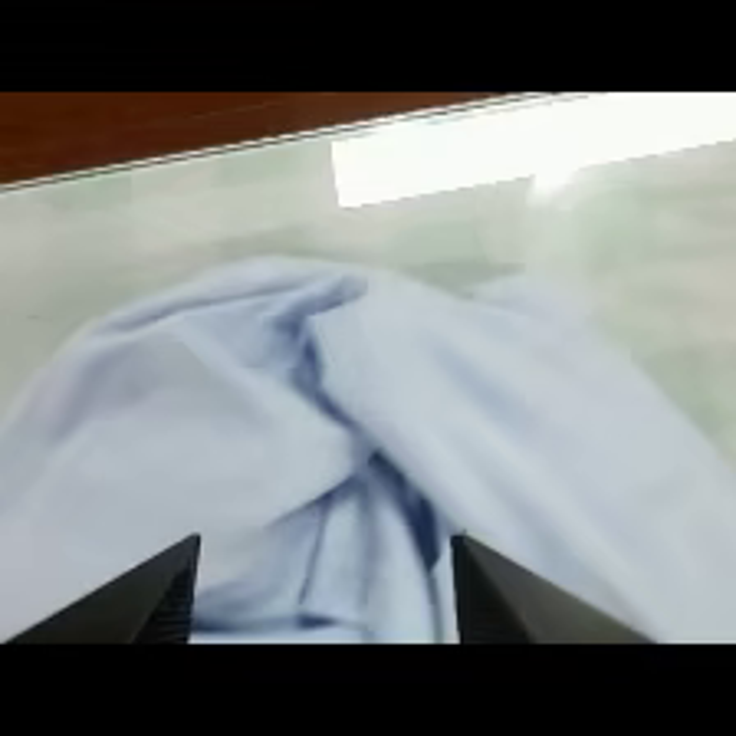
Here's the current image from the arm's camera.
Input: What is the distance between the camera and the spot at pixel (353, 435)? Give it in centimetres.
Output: Roughly 32.8 cm from the viewpoint.
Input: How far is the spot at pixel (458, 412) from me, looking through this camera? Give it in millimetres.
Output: Maybe 329 mm.
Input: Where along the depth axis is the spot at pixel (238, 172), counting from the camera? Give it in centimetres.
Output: 37.7 cm from the camera.
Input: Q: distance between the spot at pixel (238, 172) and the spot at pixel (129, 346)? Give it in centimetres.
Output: I'd say 10.9 cm.
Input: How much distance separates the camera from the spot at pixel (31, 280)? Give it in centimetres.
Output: The spot at pixel (31, 280) sits about 35.3 cm away.
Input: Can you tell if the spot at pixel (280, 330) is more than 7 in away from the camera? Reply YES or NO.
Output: YES
